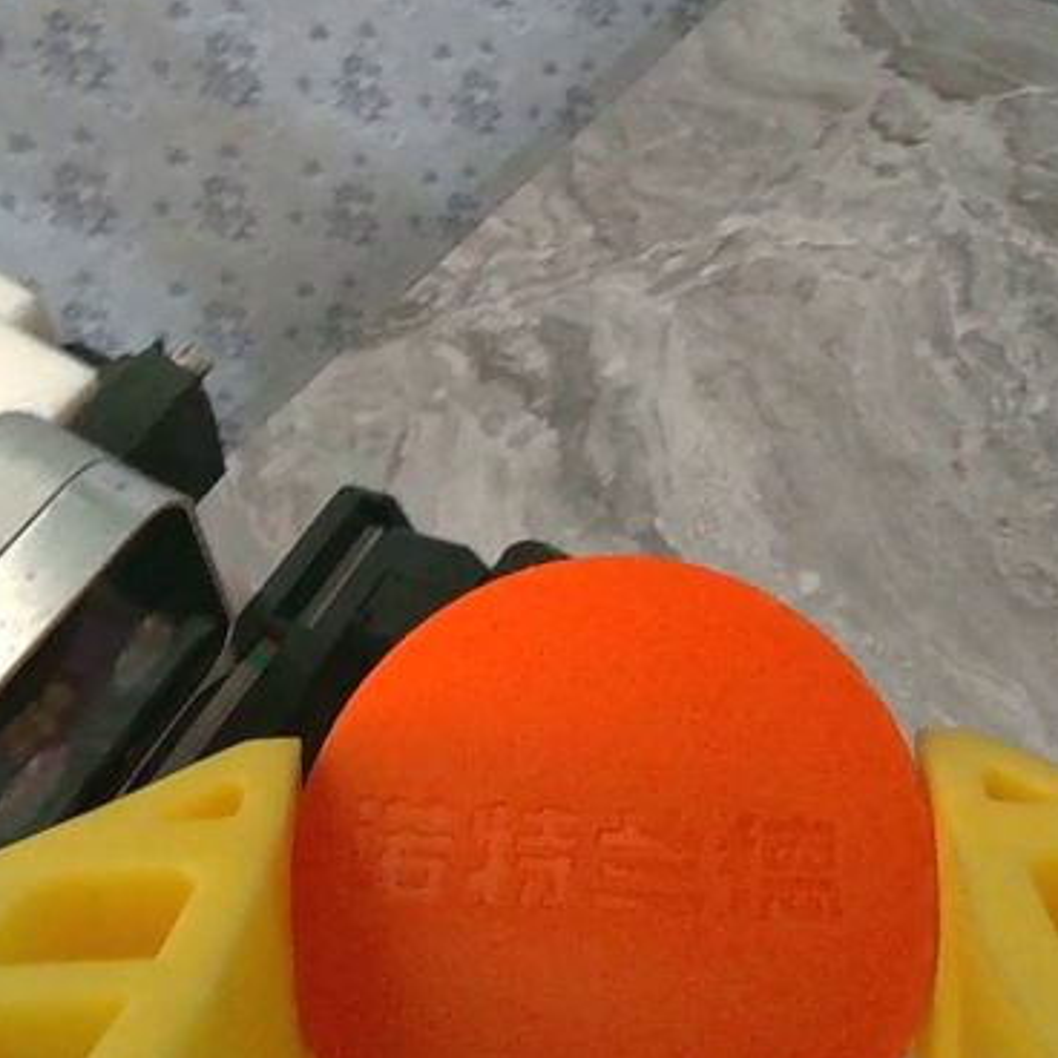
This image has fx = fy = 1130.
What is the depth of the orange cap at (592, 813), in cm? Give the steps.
True size ≈ 4.4 cm
Edge pixels: (300, 813), (927, 813)
Size in the image = 927 - 300 = 627 px
Distance = focal length × true size / size in the image = 1130 × 4.4 / 627 = 7.9 cm
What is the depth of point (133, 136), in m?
0.661
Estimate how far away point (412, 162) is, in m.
0.772
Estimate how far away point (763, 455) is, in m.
0.538
